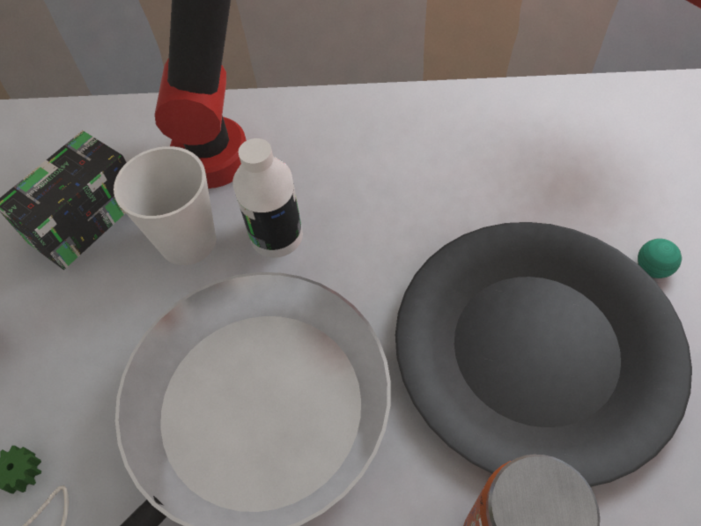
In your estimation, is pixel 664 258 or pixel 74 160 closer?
pixel 664 258

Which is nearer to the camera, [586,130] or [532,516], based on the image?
[532,516]

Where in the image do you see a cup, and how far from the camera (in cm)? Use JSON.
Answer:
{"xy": [165, 193], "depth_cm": 67.6}

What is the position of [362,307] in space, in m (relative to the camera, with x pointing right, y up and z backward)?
(0.012, -0.045, -0.649)

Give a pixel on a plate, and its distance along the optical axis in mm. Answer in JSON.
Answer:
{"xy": [543, 351], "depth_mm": 611}

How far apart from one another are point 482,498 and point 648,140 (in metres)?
0.51

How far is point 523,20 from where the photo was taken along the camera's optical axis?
1.02m

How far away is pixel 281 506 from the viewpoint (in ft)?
1.80

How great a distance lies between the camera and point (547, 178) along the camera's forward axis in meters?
0.72

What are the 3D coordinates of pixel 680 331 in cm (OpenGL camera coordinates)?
(30.7, -6.4, -59.8)

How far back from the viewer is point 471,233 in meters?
0.67

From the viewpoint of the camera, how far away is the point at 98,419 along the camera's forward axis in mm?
600

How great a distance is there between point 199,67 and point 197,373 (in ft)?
0.95

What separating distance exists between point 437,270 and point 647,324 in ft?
0.67

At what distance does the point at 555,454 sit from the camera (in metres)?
0.55

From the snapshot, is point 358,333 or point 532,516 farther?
point 358,333

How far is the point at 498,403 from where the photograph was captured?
0.59 m

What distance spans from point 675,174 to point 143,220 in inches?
22.51

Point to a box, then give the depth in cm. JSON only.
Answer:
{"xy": [66, 199], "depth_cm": 64.7}

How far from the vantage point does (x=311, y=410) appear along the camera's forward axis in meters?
0.59

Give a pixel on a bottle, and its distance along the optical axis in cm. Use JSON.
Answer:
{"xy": [267, 200], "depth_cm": 60.3}
